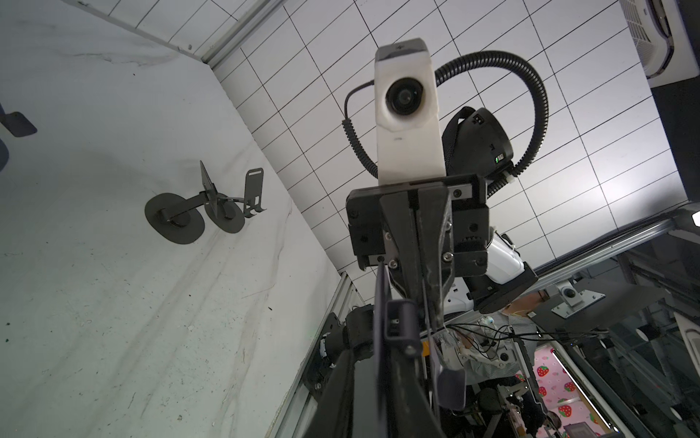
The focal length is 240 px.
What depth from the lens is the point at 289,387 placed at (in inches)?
17.11

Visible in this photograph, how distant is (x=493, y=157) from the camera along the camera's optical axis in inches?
8.66

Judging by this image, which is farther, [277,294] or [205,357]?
[277,294]

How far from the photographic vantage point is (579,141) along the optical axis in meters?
0.64

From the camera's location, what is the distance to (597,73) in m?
0.60

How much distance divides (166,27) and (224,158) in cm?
31.2

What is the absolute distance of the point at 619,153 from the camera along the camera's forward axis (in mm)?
637

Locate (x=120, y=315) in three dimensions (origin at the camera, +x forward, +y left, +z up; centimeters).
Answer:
(27.8, 27.4, -10.1)

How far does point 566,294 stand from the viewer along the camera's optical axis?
2.298 ft

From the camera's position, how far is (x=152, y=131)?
42.9 cm

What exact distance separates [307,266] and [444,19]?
27.39 inches

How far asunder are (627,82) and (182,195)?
3.325ft

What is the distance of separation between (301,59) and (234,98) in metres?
0.24

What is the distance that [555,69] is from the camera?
61.5 centimetres

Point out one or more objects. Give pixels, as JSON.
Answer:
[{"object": "phone stand", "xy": [401, 322]}]

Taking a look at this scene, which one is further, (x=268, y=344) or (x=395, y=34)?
(x=395, y=34)

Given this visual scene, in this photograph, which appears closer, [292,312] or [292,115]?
[292,312]

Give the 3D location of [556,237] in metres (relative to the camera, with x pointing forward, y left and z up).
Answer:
(0.706, -0.557, -0.045)
